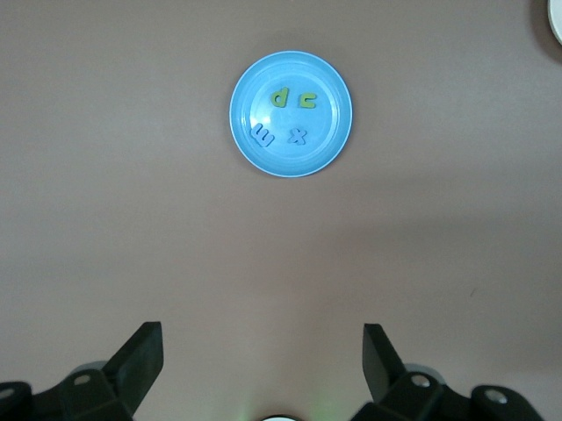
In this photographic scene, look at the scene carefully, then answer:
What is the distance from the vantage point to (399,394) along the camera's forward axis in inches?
3.88

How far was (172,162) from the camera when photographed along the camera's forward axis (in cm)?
59.7

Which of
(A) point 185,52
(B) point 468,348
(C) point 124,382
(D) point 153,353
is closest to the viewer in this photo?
(C) point 124,382

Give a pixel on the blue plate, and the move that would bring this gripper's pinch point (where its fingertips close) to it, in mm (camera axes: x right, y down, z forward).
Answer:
[294,160], offset (29, -155, 417)

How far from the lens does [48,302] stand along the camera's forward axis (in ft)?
2.15

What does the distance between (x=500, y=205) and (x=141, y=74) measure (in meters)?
0.66

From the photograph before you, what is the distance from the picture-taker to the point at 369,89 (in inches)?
22.17

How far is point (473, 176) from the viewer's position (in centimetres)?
58.6

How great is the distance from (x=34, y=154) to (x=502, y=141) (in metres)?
0.82

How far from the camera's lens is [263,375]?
0.67 metres

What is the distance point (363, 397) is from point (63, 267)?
636mm

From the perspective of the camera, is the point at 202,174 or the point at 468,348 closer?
the point at 202,174

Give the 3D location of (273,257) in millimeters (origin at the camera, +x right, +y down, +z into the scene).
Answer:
(-19, 79, 624)

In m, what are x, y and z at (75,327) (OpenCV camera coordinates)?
(-0.411, 0.223, 0.663)

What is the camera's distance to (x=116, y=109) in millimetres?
581

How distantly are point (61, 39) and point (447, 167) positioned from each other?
2.254 feet

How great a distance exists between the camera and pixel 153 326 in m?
0.14
